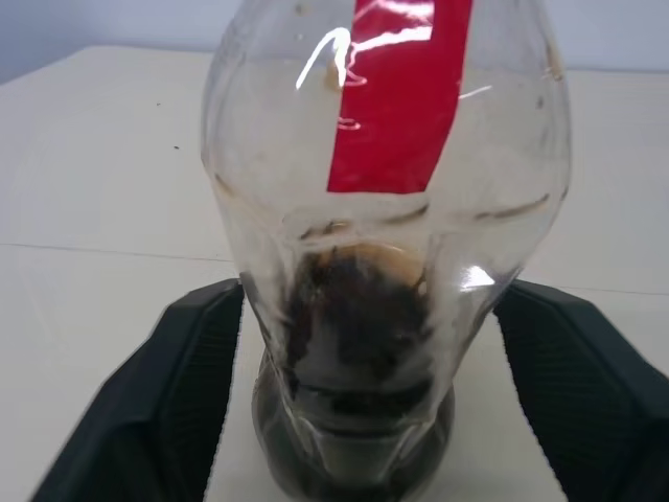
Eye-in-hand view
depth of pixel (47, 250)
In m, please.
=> In this image, the depth of pixel (47, 250) is roughly 0.202 m.
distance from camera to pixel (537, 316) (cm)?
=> The z-distance from the camera to pixel (537, 316) is 8.0 cm.
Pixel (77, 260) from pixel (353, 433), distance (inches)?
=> A string stretched from pixel (77, 260) to pixel (353, 433) would measure 7.0 in.
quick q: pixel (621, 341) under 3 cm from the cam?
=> No.
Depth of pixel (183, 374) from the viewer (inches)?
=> The distance between the lens and pixel (183, 374) is 2.5 in.
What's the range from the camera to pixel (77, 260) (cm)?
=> Relative to the camera, pixel (77, 260) sits at a depth of 19.7 cm.
